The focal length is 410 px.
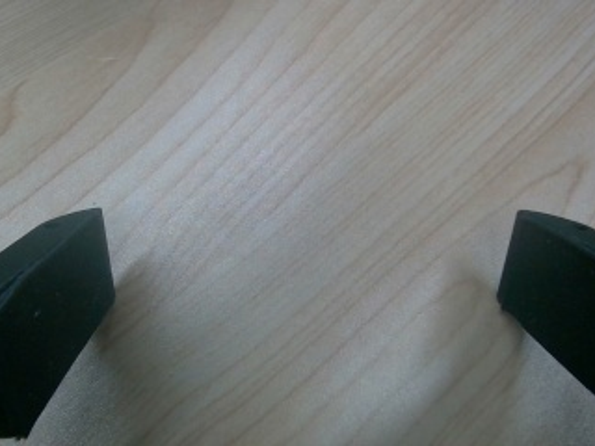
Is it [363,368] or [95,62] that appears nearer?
[363,368]

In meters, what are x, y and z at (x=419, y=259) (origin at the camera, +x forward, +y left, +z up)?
(0.130, -0.038, -0.011)

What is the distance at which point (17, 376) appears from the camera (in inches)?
2.38

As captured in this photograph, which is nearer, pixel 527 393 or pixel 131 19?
pixel 527 393

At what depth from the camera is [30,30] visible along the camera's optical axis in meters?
0.155

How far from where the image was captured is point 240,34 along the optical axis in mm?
158

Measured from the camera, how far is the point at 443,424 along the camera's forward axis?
114 millimetres

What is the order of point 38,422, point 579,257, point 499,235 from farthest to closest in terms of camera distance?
point 499,235 → point 38,422 → point 579,257

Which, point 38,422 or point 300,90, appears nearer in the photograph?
point 38,422

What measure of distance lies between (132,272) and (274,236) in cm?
4.6

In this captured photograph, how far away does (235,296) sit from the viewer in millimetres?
123

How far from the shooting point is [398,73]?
0.510ft

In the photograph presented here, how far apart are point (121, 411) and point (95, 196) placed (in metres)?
0.068

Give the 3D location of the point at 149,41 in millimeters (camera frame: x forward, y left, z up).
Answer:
(155, 58, 71)

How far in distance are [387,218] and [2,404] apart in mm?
110

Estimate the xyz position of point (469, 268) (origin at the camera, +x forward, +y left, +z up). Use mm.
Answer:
(130, -54, -14)

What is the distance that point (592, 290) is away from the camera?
76 mm

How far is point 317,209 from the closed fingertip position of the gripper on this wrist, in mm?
23

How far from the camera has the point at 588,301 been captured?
0.077 meters

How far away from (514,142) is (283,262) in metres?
0.093

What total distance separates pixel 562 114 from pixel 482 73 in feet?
0.104

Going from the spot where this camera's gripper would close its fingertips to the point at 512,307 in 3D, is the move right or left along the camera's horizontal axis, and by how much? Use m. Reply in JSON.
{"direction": "right", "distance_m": 0.049}

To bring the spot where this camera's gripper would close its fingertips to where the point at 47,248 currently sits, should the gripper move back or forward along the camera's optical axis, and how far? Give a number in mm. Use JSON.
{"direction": "back", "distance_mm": 43}

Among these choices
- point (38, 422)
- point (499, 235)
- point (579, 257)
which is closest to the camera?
point (579, 257)

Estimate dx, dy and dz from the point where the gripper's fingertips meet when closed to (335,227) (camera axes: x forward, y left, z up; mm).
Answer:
(20, -10, 1)

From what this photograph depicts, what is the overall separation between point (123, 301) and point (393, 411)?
8.5cm

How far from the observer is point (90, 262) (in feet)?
0.268
